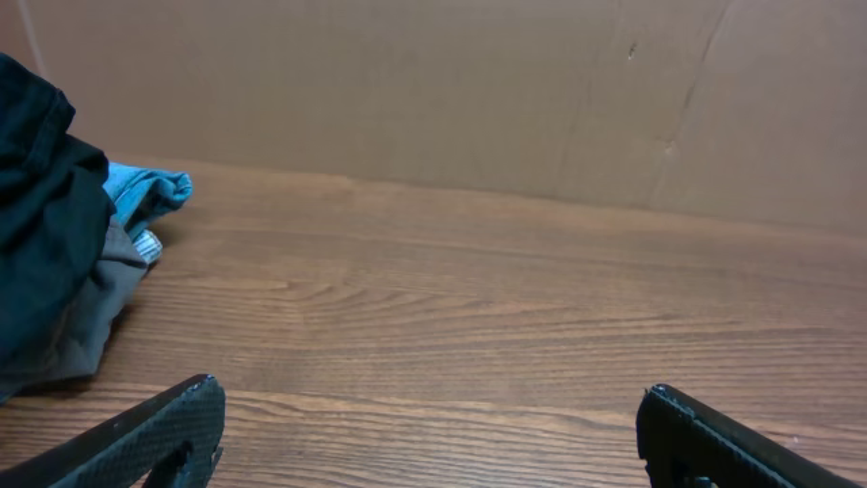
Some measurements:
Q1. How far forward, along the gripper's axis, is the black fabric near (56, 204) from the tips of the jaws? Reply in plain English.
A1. 152mm ahead.

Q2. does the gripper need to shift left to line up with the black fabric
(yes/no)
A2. yes

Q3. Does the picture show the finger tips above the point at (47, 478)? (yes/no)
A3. Yes.

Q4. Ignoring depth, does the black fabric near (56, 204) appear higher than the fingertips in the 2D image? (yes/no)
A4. Yes.

